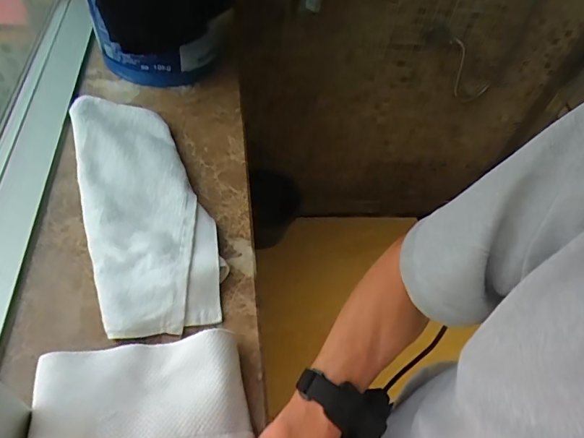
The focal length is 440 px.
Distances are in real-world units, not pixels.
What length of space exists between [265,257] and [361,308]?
0.999 metres

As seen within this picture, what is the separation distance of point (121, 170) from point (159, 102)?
0.166 m

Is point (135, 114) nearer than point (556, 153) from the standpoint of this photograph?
No

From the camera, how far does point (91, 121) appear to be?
616 millimetres

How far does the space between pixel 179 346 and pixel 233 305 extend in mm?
92

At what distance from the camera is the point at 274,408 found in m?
1.357

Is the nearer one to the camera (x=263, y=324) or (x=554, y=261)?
(x=554, y=261)

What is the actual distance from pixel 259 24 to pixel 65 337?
78.7 centimetres

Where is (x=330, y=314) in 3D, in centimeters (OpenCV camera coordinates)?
(12.7, 31.1, 143.8)

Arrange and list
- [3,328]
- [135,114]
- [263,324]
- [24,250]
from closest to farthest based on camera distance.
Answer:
[3,328] → [24,250] → [135,114] → [263,324]

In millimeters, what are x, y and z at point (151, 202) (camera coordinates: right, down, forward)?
(-184, -21, 574)

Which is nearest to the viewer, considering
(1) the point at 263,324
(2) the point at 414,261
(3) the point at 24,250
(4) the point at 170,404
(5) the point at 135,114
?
(2) the point at 414,261

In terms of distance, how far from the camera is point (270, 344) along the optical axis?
4.577ft

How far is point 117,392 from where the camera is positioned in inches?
16.62

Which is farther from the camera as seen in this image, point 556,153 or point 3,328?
point 3,328

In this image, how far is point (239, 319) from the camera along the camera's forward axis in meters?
0.524

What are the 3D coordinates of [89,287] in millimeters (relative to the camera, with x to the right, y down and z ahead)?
(-239, 81, 520)

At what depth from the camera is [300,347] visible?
1.409m

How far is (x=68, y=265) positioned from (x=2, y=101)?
32.2 cm

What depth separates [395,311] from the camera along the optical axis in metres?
0.411

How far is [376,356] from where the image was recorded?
0.405 metres

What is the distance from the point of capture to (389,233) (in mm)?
1501

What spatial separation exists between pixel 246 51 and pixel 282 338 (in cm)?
86.0
